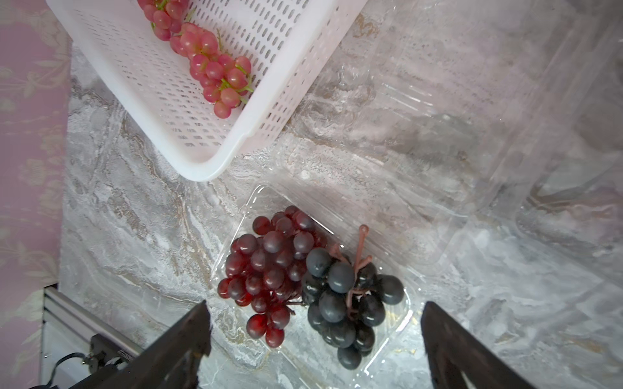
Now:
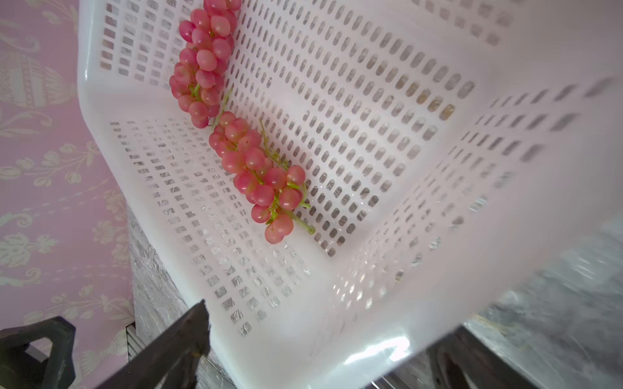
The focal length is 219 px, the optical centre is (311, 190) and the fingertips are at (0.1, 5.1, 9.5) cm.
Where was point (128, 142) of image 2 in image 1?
[93, 29]
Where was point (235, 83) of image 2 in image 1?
[198, 4]
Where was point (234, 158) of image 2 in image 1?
[192, 40]
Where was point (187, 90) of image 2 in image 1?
[153, 1]
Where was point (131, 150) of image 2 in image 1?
[97, 34]
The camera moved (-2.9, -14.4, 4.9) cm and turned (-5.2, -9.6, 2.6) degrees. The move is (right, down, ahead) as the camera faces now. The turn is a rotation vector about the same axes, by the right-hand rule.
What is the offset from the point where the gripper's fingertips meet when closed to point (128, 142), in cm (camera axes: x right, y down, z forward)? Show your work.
Match in image 1: (93, 29)
Lens distortion: small, but non-square pixels can throw off triangulation
Depth by eye ~ 22.7 cm
Right of the camera ~ -19.0 cm
Down from the camera ~ -4.7 cm
Offset = (right, down, depth) - fingertips = (-19.0, -4.7, 22.7) - (0.1, 5.1, 9.5) = (-19.1, -9.8, 13.2) cm
Between the fingers? no
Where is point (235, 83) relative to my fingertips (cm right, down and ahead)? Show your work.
Match in image 1: (198, 4)
Lens distortion: small, but non-square pixels can throw off triangulation
Depth by eye ~ 25.3 cm
Right of the camera ~ -8.8 cm
Down from the camera ~ -11.6 cm
Offset = (right, down, depth) - fingertips = (-8.8, -11.6, 25.3) - (0.1, 5.1, 9.5) = (-8.9, -16.7, 15.8) cm
Between the fingers? no
